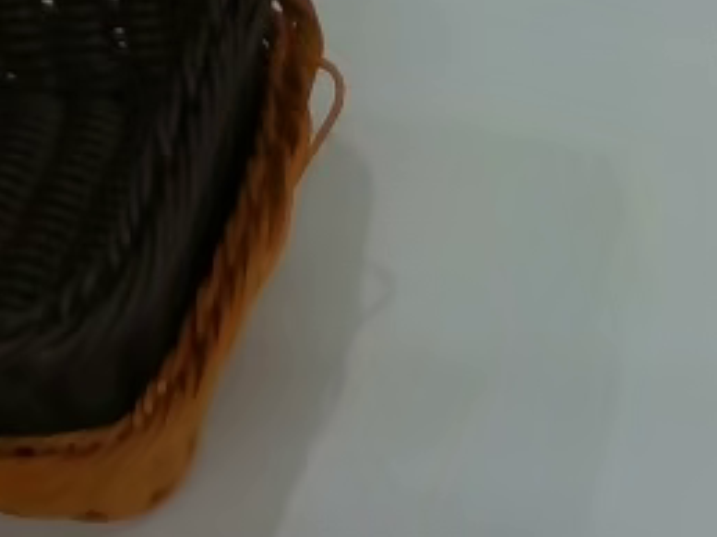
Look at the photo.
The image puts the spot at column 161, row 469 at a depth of 0.502 m.
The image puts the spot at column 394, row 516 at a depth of 0.523 m.
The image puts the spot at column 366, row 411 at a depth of 0.545 m.
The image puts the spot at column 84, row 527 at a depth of 0.532 m.
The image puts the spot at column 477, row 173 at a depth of 0.595 m.
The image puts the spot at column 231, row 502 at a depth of 0.531 m.
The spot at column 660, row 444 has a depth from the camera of 0.529 m.
